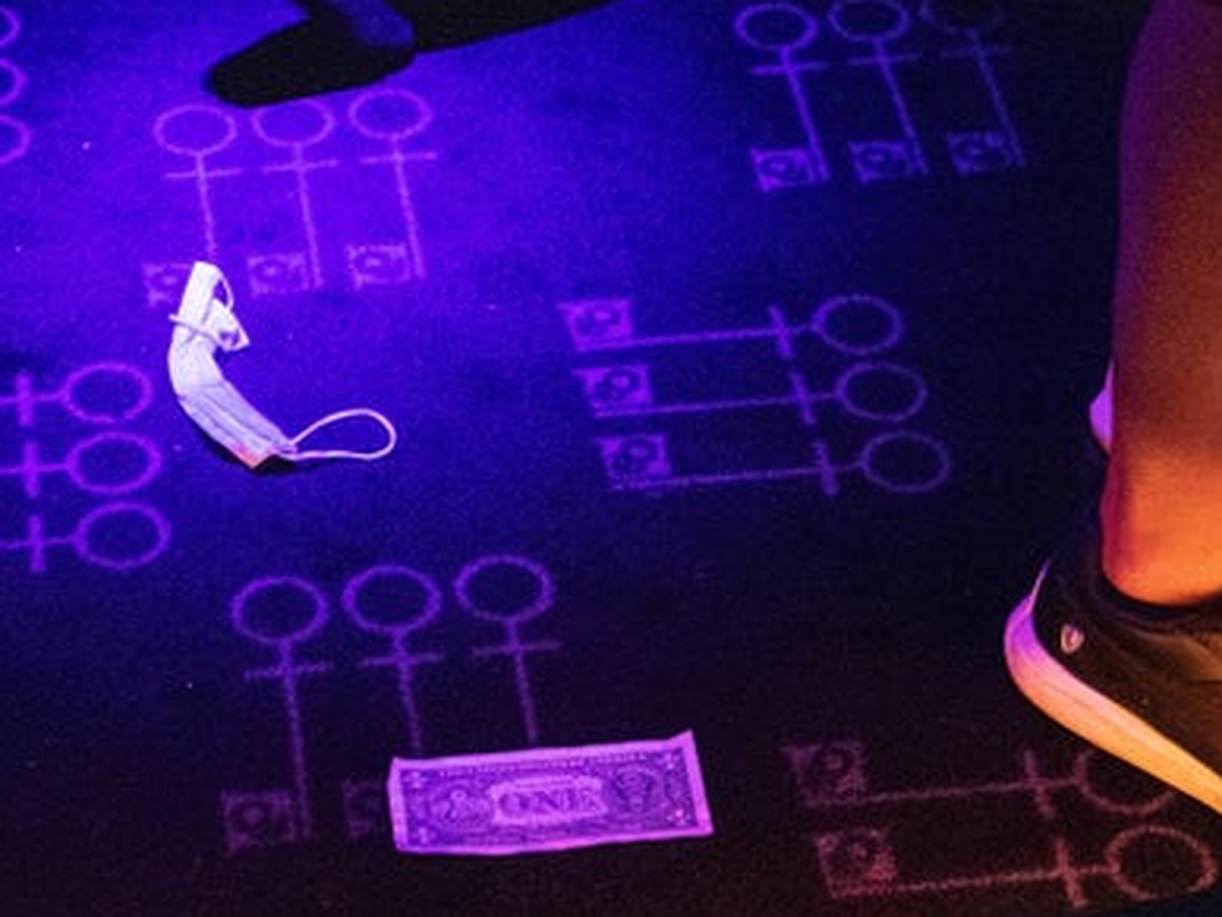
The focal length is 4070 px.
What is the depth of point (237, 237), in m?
2.266
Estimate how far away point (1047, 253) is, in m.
2.259
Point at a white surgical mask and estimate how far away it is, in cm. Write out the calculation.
Location: (222, 398)
Endpoints: (174, 316), (382, 458)
Span in the image = √((382 - 174)² + (458 - 316)²) = 252 px
Real span ≈ 13.4 cm
Depth = focal length × real span / span in the image = 4070 × 13.4 / 252 = 216.4 cm
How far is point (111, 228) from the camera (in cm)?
227.2
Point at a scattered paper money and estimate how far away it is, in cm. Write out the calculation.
Location: (549, 798)
Endpoints: (385, 811), (700, 789)
Span in the image = √((700 - 385)² + (811 - 789)²) = 316 px
Real span ≈ 15.3 cm
Depth = focal length × real span / span in the image = 4070 × 15.3 / 316 = 197.1 cm
